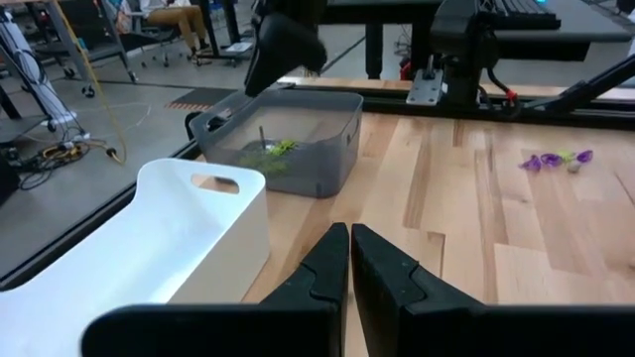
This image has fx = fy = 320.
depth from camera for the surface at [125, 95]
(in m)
It's 3.499m away.
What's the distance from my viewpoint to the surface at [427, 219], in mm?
The surface at [427, 219] sits about 337mm away.
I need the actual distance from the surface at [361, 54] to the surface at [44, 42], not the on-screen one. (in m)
About 3.727m.
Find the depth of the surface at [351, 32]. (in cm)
The surface at [351, 32] sits about 434.2cm away.
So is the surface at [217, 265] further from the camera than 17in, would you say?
No.
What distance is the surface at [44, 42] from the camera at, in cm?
Estimated at 371.7cm.
